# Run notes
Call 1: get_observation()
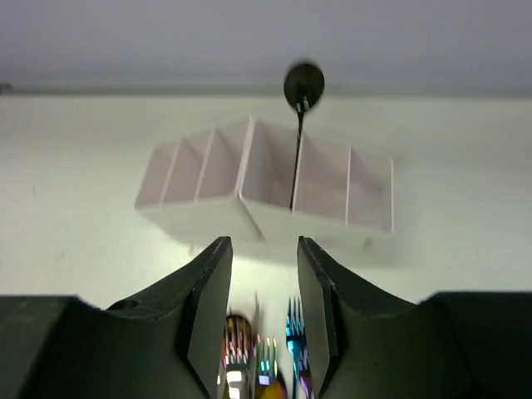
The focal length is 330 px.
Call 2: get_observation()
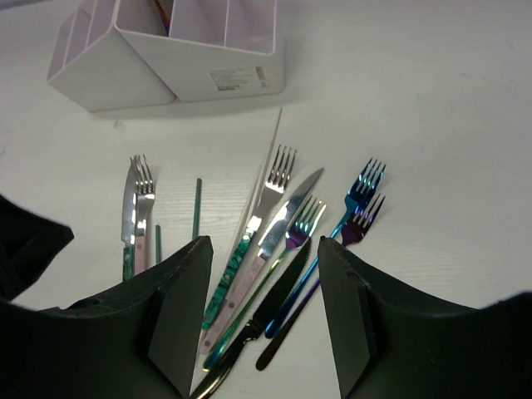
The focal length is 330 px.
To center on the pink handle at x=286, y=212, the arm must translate right.
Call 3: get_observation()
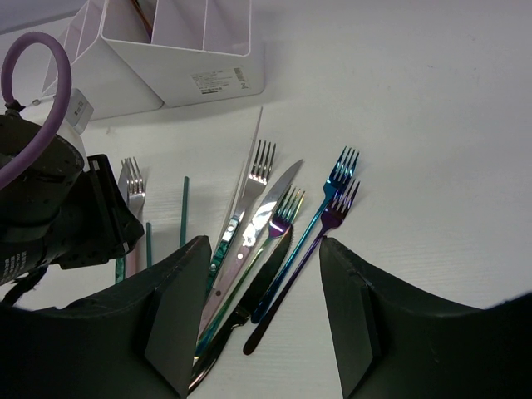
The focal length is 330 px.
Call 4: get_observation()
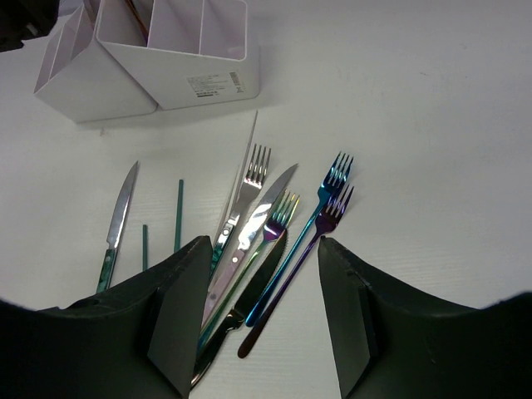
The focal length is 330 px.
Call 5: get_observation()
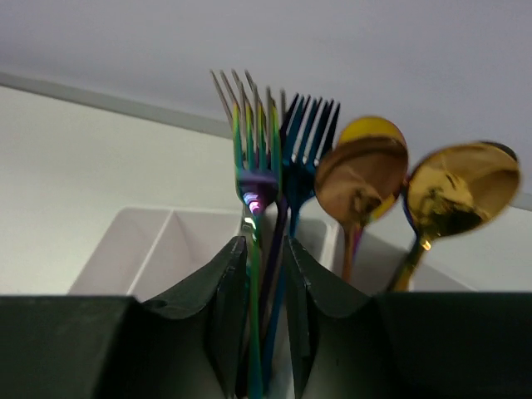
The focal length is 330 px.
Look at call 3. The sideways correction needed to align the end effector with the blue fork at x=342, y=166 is 3.4 inches to the right.
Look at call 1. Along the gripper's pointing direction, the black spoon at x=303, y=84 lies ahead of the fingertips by 7.6 inches.
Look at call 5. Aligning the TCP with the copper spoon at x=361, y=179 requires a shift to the right.
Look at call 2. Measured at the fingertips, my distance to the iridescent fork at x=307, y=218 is 8.2 inches.
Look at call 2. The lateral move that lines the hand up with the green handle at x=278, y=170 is 0.7 inches to the right.
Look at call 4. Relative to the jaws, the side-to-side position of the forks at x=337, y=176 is 3.2 inches to the right.
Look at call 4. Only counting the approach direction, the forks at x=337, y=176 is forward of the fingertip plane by 7.0 inches.
